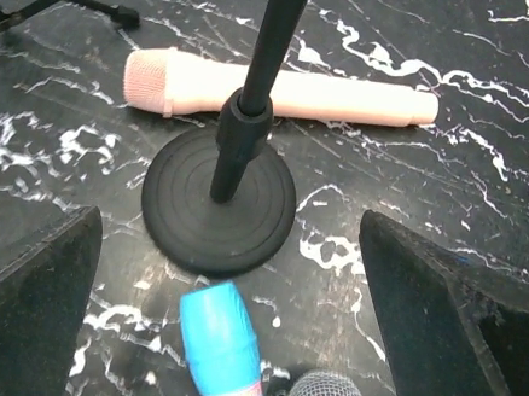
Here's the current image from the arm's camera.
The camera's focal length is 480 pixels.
Prompt: If you cut the picture in two and binned the half without the microphone at x=168, y=81, which half, right or left, did you bin?
Response: Right

Prompt: Suppose the robot wants the microphone at x=168, y=81 to leave its view as fast as possible. Should it rotate the camera left or right?
Response: Right

